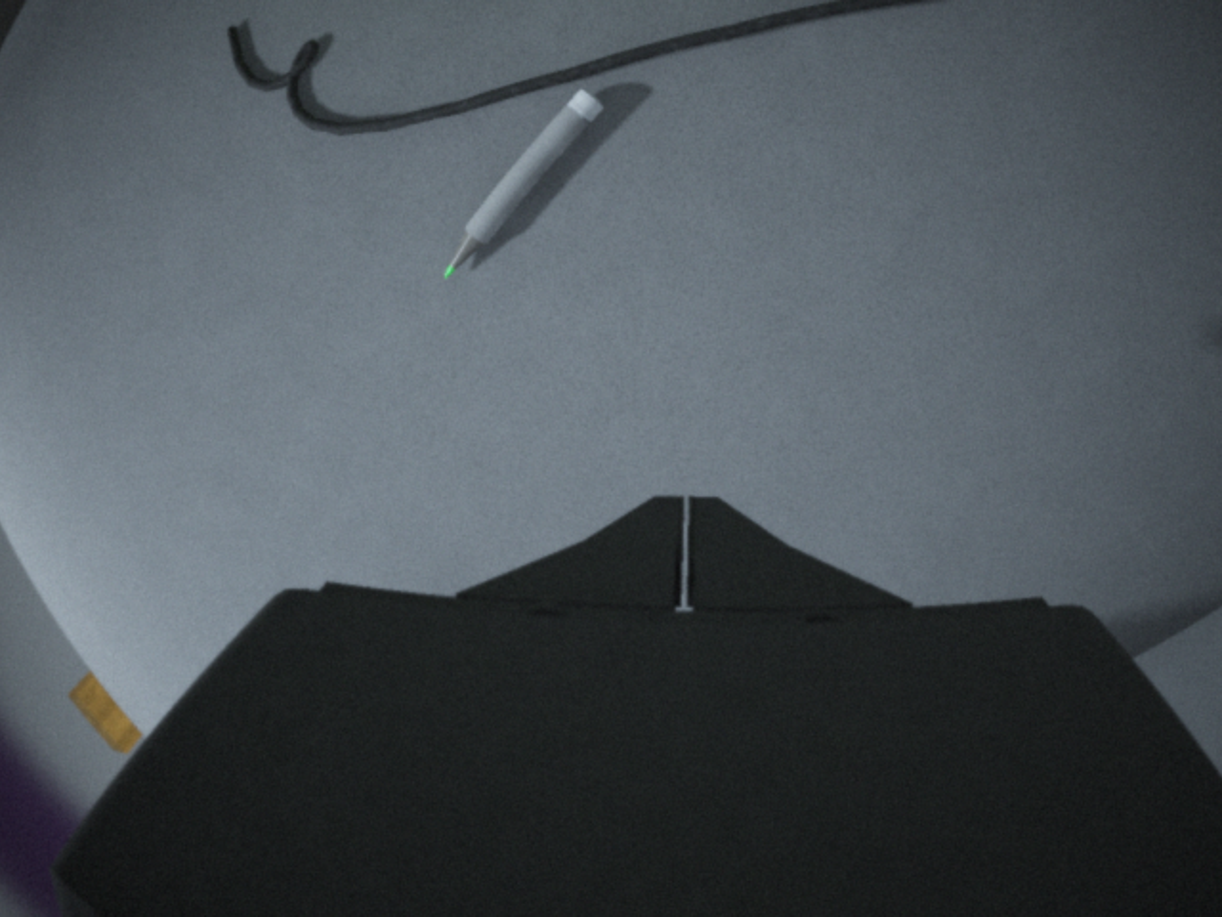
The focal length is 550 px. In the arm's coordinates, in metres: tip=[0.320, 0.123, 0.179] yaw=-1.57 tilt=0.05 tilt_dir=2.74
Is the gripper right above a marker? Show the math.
Marker: at (526, 174)
Where the gripper would land: (694, 366)
Error right in the picture: about -0.069 m
Error up in the picture: about 0.085 m
Picture right, in the arm's axes = (cos(yaw), sin(yaw)) = (cos(-1.57), sin(-1.57)) = (0.001, -1.000)
Picture up, in the arm's axes = (-sin(yaw), cos(yaw)) = (1.000, 0.001)
Move = error right * picture right + error up * picture up = -0.069 * (0.001, -1.000) + 0.085 * (1.000, 0.001) = (0.085, 0.069) m
Goal = tip + move = (0.320, 0.123) + (0.085, 0.069) = (0.405, 0.192) m
Length of the move = sqrt(0.085^2 + 0.069^2) = 0.109 m
Lined up (within 0.02 m)? 0.109 >= 0.02, so no
